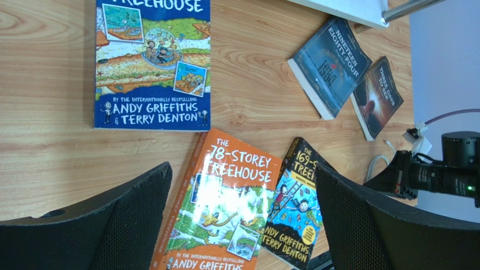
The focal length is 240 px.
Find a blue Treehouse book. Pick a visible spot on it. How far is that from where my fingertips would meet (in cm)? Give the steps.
Where the fingertips would meet: at (242, 168), depth ≈ 14.9 cm
Blue Treehouse book: at (152, 61), depth ≈ 28.2 cm
Forward = object depth - fingertip depth = 28.2 - 14.9 = 13.3 cm
Right of the fingertips ≈ -10.5 cm
Down from the fingertips ≈ -10.7 cm
Straight-line distance = √(forward² + right² + down²) = √(13.3² + (-10.5)² + (-10.7)²) = 20.0 cm
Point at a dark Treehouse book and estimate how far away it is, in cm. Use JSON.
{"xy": [294, 226], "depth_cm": 41.5}
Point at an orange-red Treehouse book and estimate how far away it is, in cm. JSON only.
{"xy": [210, 238], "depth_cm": 31.8}
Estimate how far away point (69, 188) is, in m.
0.26
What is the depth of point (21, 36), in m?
0.24
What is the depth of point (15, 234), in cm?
4.8
